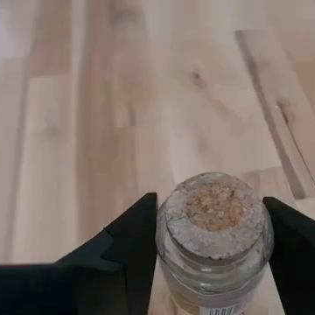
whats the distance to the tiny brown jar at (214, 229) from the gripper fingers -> 0.027m
